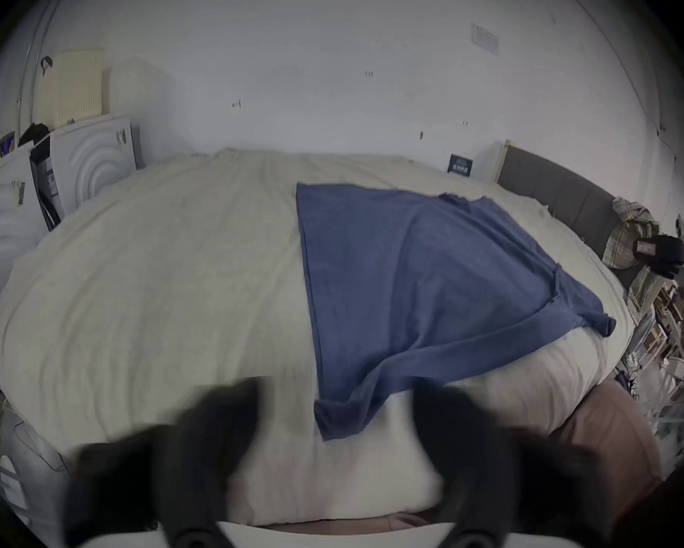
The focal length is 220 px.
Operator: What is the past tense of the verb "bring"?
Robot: The past tense of "bring" is "brought".
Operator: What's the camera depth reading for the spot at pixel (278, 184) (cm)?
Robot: 47
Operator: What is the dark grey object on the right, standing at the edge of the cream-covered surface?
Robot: It looks like a padded headboard.
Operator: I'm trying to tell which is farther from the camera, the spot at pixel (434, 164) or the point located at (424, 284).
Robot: spot at pixel (434, 164)
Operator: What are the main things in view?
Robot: Cream-covered surface, blue cloth, grey headboard, white wall, dark gripper fingers
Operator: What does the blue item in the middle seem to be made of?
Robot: It seems to be made of soft fabric.
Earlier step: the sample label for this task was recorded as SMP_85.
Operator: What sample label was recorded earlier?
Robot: SMP_85
